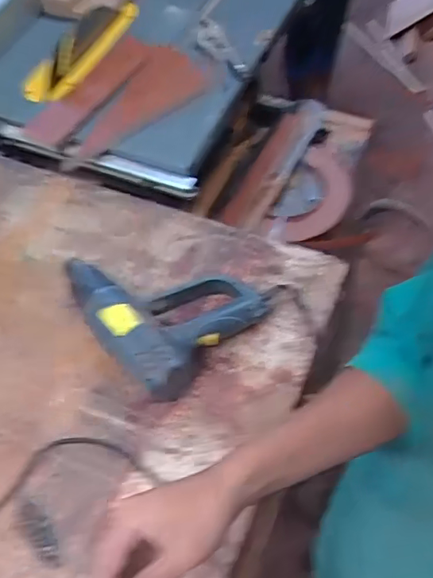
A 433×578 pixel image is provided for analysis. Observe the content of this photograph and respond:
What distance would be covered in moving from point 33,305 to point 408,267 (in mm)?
1194

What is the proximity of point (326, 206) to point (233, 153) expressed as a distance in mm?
237

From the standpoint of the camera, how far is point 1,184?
914 mm

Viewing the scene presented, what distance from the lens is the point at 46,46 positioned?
1.18 m

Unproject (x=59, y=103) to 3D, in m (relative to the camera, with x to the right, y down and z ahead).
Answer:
(-0.287, -0.337, 0.988)

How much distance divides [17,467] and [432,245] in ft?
4.62

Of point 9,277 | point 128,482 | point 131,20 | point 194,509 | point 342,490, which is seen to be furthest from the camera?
point 131,20

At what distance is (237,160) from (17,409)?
28.85 inches

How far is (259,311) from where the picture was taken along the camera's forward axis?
27.73 inches

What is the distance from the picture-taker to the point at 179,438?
0.66m

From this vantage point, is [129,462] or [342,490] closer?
[342,490]

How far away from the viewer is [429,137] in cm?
183.8

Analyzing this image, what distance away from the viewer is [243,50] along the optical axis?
1006 mm

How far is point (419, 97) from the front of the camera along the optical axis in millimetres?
2063

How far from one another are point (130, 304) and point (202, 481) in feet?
1.14

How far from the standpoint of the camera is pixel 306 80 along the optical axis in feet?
5.27

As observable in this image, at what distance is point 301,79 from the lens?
5.202 ft

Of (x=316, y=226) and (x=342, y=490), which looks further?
(x=316, y=226)

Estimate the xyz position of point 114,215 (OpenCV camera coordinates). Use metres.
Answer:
(-0.164, -0.119, 0.867)

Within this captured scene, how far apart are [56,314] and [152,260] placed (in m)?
0.16

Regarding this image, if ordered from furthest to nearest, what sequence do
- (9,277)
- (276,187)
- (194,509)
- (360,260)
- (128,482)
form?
1. (360,260)
2. (276,187)
3. (9,277)
4. (128,482)
5. (194,509)

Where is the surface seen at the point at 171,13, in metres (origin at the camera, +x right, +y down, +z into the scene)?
(-0.092, -0.560, 1.111)

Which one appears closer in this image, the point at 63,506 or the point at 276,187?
the point at 63,506
